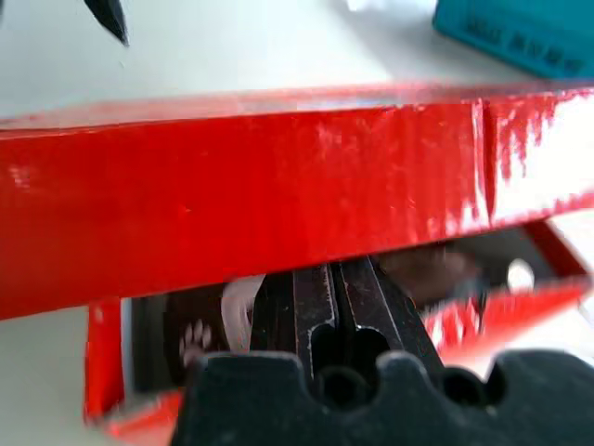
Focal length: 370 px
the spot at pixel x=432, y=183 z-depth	7.7 centimeters.
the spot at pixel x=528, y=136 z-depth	8.0 centimeters.
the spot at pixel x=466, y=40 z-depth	35.2 centimeters.
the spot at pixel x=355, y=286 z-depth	7.0 centimeters.
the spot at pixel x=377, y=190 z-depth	7.4 centimeters.
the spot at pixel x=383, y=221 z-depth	7.6 centimeters.
